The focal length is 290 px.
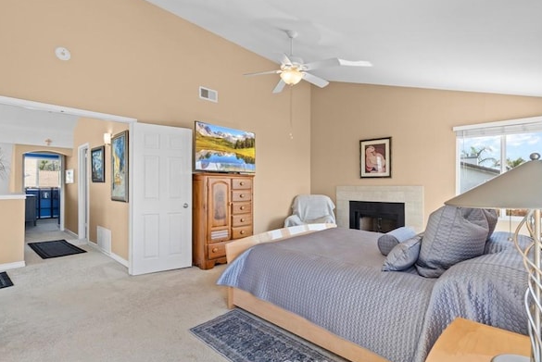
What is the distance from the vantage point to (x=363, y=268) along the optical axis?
1.88 metres

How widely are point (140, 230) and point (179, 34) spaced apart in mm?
2839

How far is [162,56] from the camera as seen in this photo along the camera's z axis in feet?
13.5

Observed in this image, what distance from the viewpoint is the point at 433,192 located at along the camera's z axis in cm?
480

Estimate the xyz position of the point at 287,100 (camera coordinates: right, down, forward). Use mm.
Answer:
(339, -1649, 5990)

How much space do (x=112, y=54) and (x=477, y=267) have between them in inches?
166

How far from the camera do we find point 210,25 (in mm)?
4410

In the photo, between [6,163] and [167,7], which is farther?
[6,163]

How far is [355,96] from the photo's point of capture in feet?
18.5

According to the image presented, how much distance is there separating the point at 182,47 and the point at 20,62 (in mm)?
1987

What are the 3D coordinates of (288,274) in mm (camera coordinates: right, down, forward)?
(126, 670, 2123)

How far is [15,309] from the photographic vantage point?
275 centimetres

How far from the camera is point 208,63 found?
467cm

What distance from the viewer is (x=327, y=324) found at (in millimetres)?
1869

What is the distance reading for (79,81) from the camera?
3.38 m

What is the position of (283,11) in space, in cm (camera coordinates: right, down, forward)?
(14, -194, 333)

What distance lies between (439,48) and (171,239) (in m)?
3.91

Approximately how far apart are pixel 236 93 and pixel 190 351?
4.05 metres

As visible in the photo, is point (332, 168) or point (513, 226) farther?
point (332, 168)

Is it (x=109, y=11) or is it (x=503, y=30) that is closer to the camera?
(x=503, y=30)

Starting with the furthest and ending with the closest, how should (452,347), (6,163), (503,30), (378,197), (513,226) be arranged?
(6,163) → (378,197) → (513,226) → (503,30) → (452,347)

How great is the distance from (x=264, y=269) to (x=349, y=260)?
65cm

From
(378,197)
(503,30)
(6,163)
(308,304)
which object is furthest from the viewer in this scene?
(6,163)
